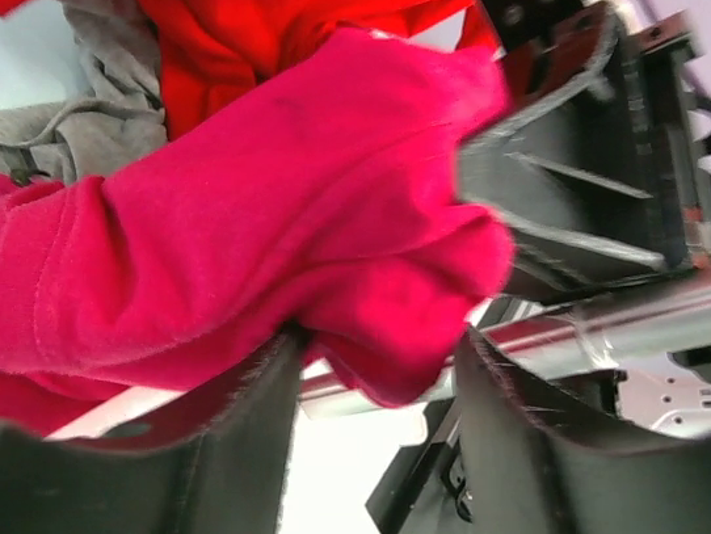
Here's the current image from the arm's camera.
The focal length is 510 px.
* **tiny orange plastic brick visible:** Nope.
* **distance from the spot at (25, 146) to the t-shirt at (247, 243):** 24cm.
